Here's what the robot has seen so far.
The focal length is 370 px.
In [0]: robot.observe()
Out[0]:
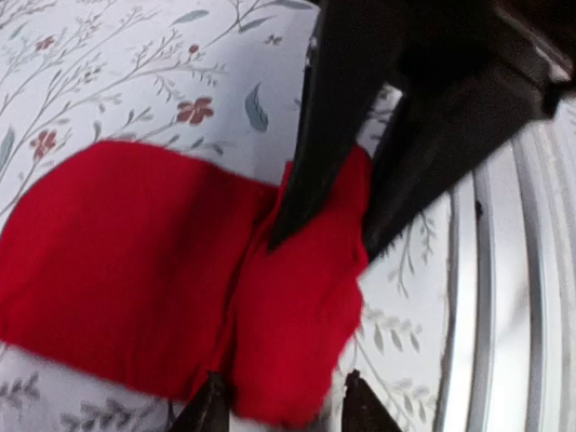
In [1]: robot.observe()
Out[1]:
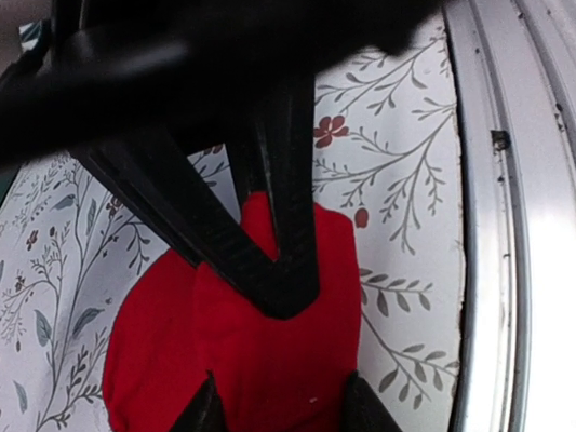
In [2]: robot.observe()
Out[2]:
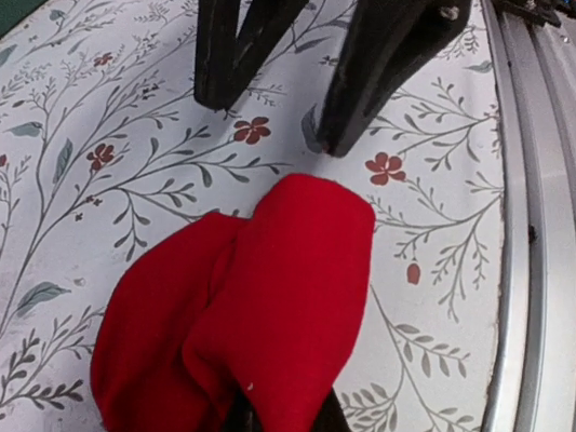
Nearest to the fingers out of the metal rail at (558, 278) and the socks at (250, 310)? Between the metal rail at (558, 278) and the socks at (250, 310), my fingertips are closest to the socks.
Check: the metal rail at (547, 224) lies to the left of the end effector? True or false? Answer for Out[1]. False.
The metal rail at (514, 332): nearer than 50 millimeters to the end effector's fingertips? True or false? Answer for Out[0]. False.
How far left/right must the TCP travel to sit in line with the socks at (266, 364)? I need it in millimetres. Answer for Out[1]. The left/right gap between the gripper fingers and the socks at (266, 364) measures 5 millimeters left.
